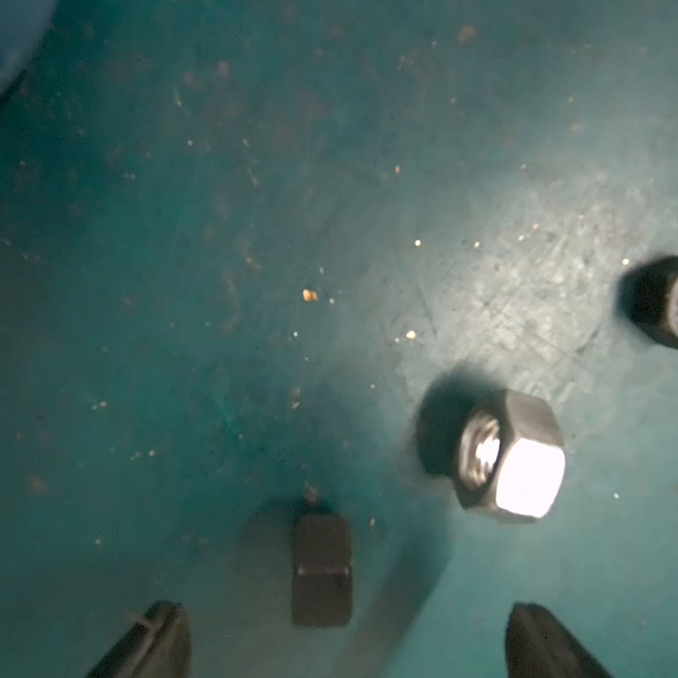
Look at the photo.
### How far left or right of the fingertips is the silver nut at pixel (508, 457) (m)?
right: 0.030 m

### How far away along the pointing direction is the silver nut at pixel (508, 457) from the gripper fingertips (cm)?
1.0 cm

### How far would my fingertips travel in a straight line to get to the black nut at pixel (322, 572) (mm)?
13 mm

